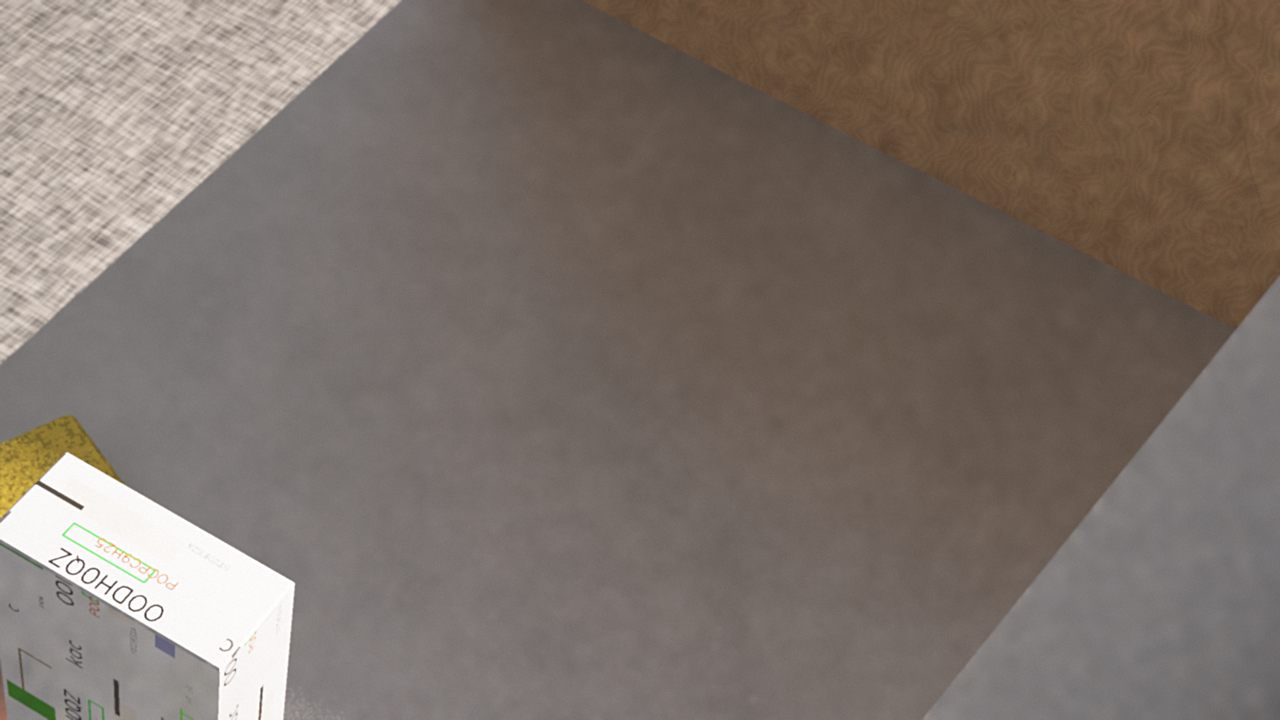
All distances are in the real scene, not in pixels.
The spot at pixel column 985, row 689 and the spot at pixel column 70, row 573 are 34 cm apart.
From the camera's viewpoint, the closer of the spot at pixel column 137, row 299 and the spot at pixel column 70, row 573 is the spot at pixel column 70, row 573.
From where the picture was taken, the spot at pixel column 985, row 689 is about 35 cm away.
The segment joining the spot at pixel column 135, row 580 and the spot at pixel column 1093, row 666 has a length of 37 cm.
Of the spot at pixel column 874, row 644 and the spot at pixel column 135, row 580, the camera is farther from the spot at pixel column 874, row 644.
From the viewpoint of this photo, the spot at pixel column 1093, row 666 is 31 cm away.
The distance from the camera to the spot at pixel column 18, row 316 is 209 cm.
